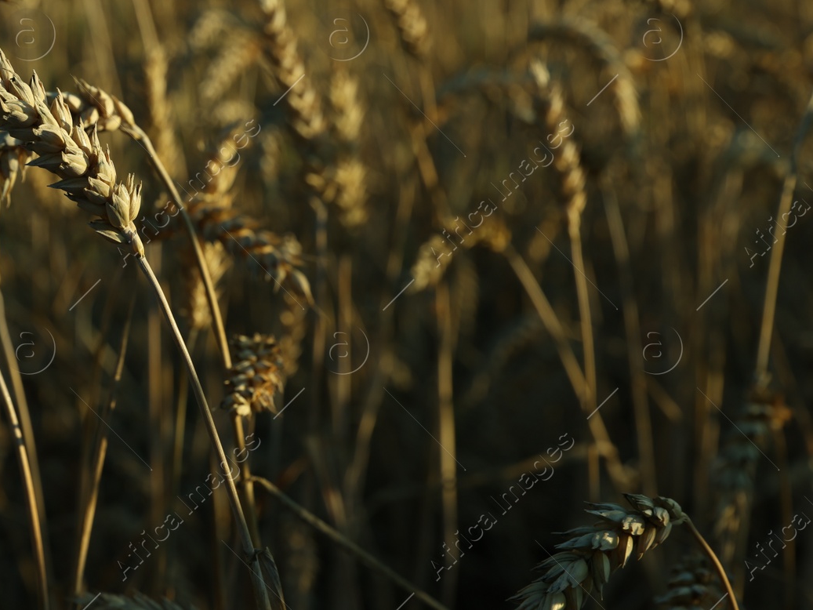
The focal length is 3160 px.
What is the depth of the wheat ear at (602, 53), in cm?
133.5
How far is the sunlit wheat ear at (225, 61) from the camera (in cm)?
142.2
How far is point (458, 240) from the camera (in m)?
1.254
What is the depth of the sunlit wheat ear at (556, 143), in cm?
122.2
